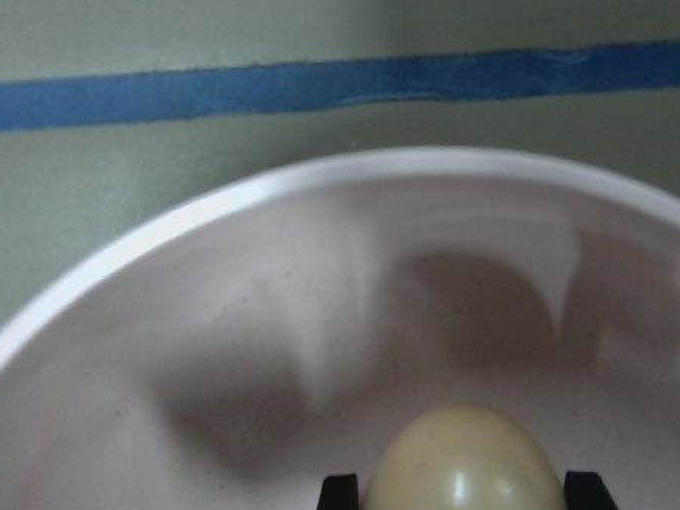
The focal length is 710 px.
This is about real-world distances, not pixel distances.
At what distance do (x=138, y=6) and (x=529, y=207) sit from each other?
0.321 ft

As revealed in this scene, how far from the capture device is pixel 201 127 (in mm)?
169

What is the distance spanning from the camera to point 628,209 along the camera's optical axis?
14.5cm

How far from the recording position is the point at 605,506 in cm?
13.3

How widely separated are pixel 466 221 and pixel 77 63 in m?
0.095

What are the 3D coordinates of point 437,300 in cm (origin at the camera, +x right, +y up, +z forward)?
(2.2, -1.0, 15.6)

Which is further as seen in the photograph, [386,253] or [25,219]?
[25,219]

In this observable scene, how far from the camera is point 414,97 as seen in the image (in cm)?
16.7

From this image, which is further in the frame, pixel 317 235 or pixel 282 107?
pixel 282 107

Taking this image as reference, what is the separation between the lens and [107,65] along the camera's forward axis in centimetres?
16.7

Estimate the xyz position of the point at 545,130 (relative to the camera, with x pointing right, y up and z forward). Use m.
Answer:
(0.050, 0.030, 0.167)

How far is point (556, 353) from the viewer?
0.160 metres

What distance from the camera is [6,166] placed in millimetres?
172

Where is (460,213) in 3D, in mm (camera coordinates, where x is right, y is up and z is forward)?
(25, 9, 144)

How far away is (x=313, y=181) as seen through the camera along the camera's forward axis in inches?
5.28

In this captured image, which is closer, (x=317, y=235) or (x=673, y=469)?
(x=317, y=235)

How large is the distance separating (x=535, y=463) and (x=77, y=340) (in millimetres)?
94

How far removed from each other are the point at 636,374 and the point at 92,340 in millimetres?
121

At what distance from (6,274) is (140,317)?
0.053 m

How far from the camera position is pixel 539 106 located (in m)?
0.166

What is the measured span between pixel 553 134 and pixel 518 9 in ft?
0.098
